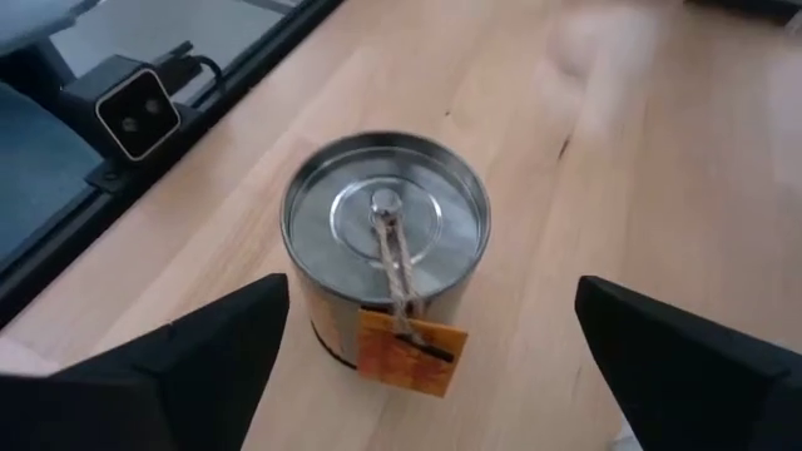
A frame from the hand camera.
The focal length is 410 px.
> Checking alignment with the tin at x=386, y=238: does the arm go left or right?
Left, no doubt.
